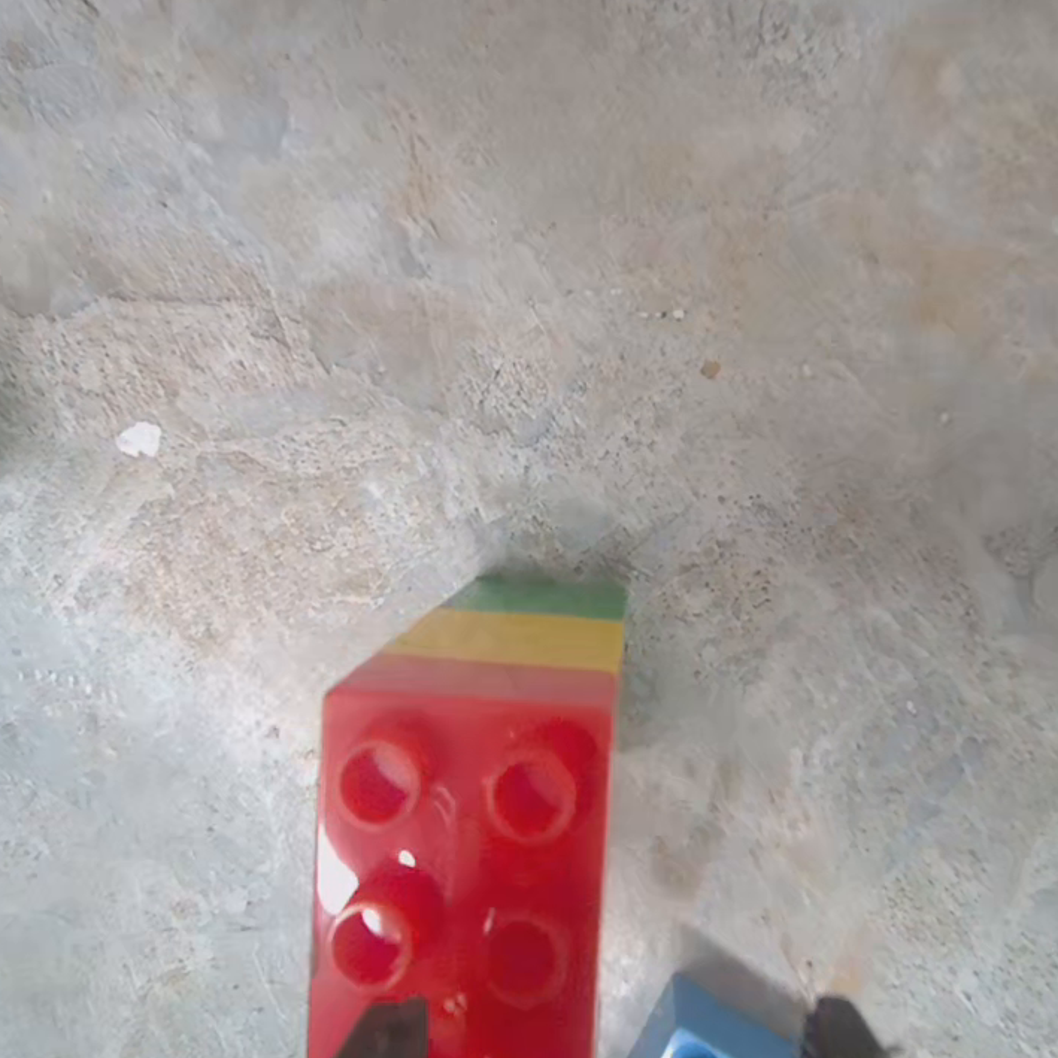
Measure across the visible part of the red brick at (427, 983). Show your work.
Actual size ≈ 3.3 cm
Endpoints: (312, 977), (594, 994)
Apparent size = √((594 − 312)² + (994 − 977)²) = 283 px
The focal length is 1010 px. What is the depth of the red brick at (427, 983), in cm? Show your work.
Distance = focal length × actual size ÷ apparent size = 1010 × 3.3 ÷ 283 = 11.8 cm
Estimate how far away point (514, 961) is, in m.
0.117
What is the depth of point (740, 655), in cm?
20.3
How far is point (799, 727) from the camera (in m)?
0.203
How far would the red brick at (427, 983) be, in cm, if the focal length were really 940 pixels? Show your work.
Distance = focal length × actual size ÷ apparent size = 940 × 3.3 ÷ 283 = 11.0 cm
